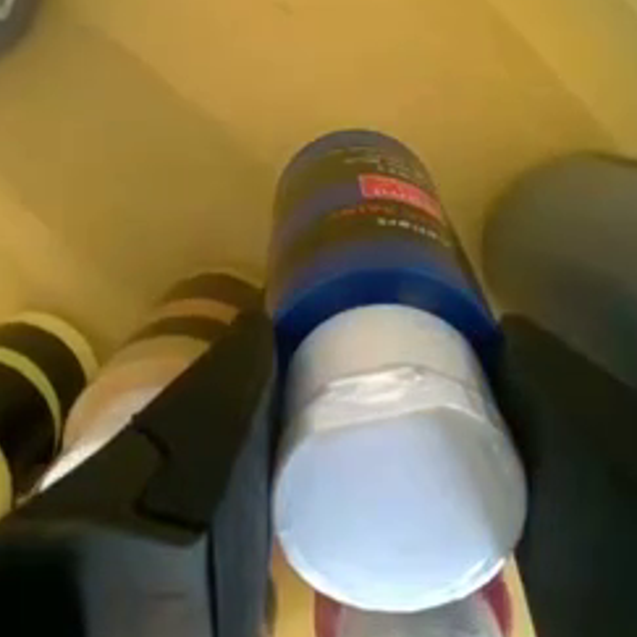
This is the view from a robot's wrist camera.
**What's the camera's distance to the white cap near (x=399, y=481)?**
Depth: 8.6 centimetres.

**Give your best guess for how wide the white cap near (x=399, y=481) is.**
2.5 centimetres, roughly.

